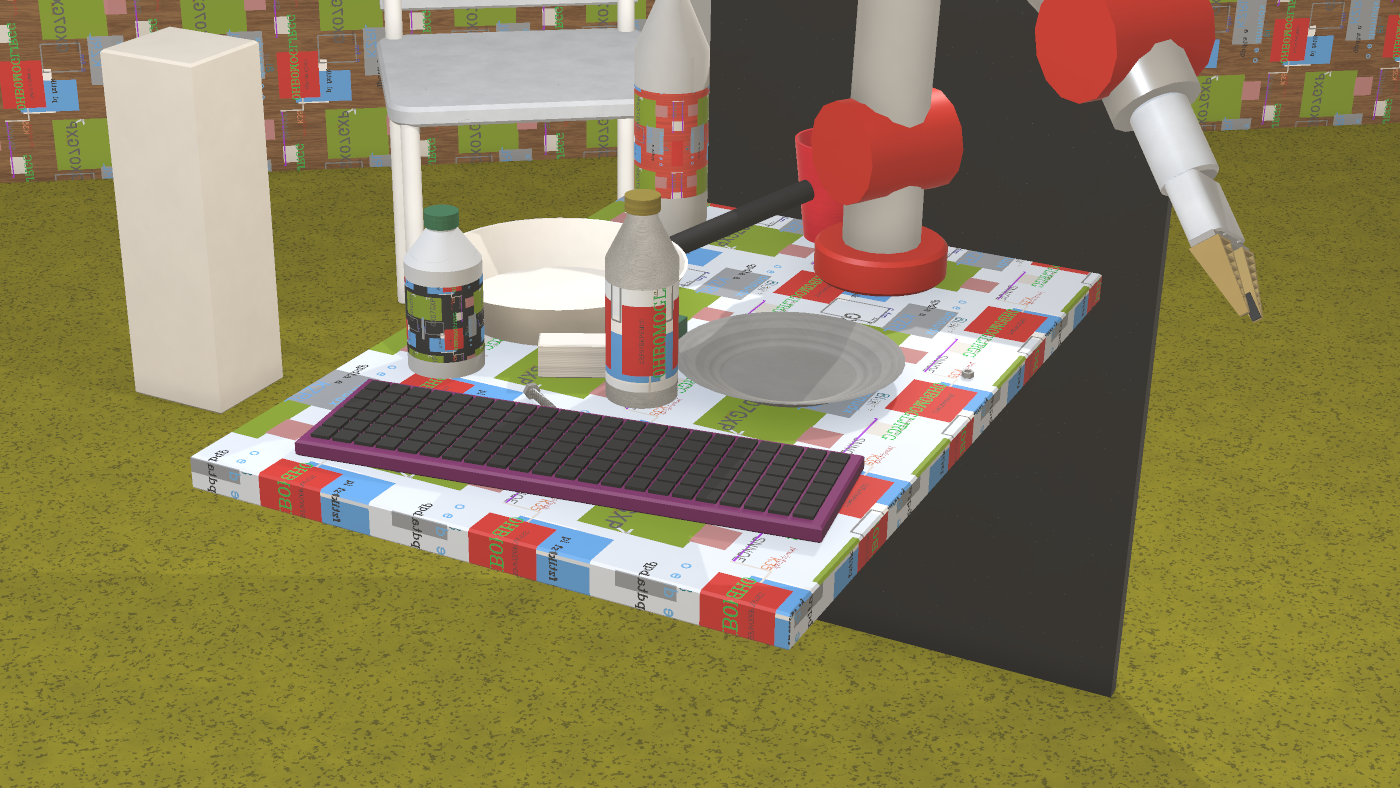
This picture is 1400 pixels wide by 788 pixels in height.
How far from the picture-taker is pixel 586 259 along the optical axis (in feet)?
6.70

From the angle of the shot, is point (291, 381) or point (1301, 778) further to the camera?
point (291, 381)

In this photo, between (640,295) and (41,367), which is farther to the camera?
(41,367)

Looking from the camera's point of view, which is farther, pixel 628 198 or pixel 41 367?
pixel 41 367

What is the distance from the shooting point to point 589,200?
4.06m

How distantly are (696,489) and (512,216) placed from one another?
2.44m

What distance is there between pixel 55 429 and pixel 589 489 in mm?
1734

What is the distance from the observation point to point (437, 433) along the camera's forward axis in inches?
65.85

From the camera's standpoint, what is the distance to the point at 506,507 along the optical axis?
159.0 cm

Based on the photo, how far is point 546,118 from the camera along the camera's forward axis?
10.071 ft

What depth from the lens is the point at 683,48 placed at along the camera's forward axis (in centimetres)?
206.2

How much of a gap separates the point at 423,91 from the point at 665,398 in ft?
4.83

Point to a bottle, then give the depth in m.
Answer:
[641,308], 1.717 m

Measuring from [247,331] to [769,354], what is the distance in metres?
1.50

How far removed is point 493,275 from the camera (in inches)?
79.34

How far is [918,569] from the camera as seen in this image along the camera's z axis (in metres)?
2.53

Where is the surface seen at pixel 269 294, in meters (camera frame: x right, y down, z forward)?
(-0.659, -0.152, 3.191)

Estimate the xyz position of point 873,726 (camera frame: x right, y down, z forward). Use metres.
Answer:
(0.201, 0.384, 2.411)
